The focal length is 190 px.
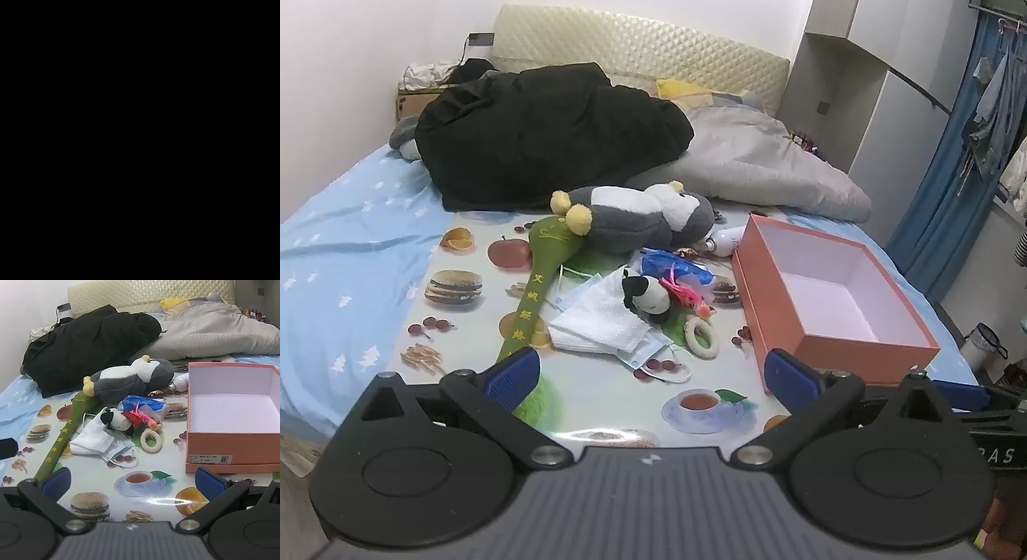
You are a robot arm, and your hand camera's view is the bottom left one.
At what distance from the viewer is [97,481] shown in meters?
0.43

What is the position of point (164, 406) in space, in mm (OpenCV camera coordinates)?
(71, -39, 563)

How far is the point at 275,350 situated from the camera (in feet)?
2.71

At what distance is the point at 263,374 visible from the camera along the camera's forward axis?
0.55m

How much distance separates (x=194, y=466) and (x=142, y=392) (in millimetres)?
340

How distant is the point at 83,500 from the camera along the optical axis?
15.59 inches

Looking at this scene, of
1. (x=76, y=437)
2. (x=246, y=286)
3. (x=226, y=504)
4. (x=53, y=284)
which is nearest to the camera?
(x=226, y=504)

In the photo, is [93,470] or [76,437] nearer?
[93,470]

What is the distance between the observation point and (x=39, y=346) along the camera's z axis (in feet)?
2.58

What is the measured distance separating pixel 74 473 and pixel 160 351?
0.61 metres

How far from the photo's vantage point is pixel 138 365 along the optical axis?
26.12 inches

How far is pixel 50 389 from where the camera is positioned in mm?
807

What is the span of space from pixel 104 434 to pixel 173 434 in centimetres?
18.4

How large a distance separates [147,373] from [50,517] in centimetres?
61.8

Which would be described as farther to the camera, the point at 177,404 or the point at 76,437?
the point at 177,404

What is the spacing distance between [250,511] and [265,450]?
1.144 ft

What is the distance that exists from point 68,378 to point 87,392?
0.23 m

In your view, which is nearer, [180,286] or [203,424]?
[203,424]

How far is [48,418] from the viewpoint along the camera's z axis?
676 mm

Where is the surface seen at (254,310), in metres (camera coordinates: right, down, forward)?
(1.301, -1.229, 1.644)

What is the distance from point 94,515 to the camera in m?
0.37

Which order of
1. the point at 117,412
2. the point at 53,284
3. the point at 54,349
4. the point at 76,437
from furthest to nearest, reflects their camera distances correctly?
the point at 53,284 > the point at 54,349 > the point at 76,437 > the point at 117,412

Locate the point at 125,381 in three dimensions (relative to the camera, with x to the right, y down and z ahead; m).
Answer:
(-0.045, -0.127, 0.626)
